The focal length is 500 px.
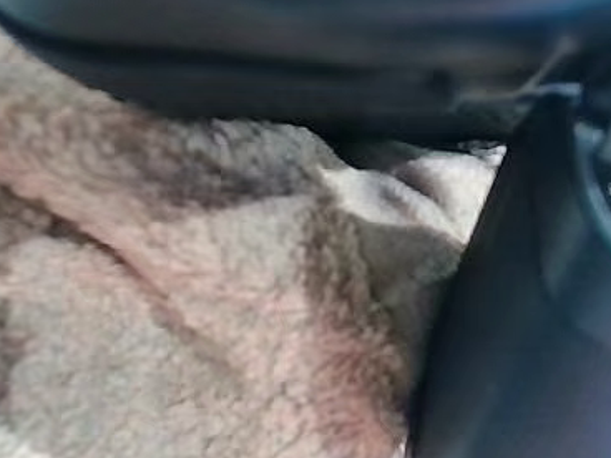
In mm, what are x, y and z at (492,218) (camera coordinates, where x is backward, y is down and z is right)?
(-62, -1, 24)

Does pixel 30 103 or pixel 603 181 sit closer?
pixel 603 181

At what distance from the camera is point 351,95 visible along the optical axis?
0.068m

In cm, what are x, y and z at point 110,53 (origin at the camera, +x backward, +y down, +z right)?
(-7.0, -2.1, -2.3)

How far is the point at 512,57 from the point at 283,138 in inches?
1.28

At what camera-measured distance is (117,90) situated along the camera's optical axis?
0.075m

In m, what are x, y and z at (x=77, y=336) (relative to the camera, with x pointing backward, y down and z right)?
(-0.080, 0.016, -0.033)

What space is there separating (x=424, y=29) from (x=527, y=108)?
0.71 inches

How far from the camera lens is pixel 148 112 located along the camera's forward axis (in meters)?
0.077

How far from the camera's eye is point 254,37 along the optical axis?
0.061 metres

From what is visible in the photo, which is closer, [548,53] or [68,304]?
[548,53]

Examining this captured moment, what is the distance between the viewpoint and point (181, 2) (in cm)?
5.8

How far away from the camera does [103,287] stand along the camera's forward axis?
78mm

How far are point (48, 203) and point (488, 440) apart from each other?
0.229 ft

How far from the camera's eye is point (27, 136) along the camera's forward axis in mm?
76

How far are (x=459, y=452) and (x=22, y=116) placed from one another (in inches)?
2.94

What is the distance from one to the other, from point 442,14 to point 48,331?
0.228 feet

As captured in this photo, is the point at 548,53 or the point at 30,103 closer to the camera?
the point at 548,53

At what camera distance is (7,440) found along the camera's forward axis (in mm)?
82

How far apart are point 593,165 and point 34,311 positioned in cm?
7.8

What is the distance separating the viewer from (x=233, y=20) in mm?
59
